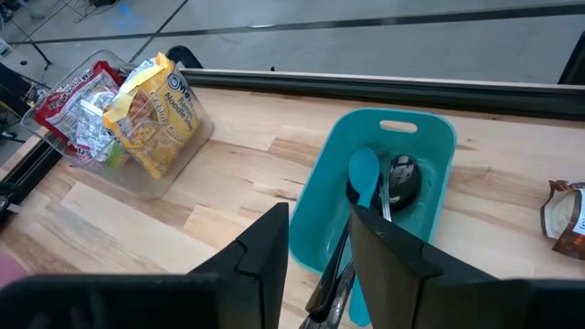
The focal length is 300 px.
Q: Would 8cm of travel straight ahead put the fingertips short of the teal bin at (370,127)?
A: Yes
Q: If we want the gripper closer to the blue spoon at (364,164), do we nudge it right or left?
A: Right
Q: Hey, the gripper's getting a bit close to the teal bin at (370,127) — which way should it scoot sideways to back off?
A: Left
